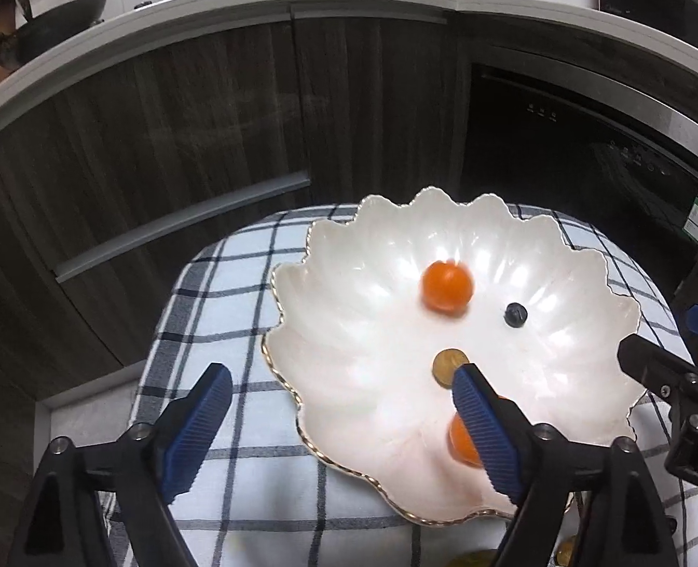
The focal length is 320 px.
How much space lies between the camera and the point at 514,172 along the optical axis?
620mm

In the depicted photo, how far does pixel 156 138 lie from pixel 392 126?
48.6cm

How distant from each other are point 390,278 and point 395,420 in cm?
13.3

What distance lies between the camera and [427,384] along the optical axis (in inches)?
8.77

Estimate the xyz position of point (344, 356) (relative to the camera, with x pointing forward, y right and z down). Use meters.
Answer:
(0.236, -0.003, 0.055)

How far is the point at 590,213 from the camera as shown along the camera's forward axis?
479mm

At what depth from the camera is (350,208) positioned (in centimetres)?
40.8

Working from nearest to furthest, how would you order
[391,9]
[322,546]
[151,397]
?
1. [322,546]
2. [151,397]
3. [391,9]

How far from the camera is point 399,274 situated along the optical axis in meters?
0.29

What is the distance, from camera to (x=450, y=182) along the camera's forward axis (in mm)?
816

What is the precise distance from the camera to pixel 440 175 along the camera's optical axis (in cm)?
80.4

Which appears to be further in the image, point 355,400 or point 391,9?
point 391,9

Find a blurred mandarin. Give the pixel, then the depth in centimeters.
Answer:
(448, 286), 24.8 centimeters

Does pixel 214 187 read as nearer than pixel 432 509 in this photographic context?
No

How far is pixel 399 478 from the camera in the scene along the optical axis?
5.83 inches

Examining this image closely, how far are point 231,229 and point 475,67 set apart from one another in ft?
2.15

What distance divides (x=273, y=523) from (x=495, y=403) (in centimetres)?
16.3

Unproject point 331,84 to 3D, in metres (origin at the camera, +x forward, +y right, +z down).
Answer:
(0.523, -0.032, -0.378)
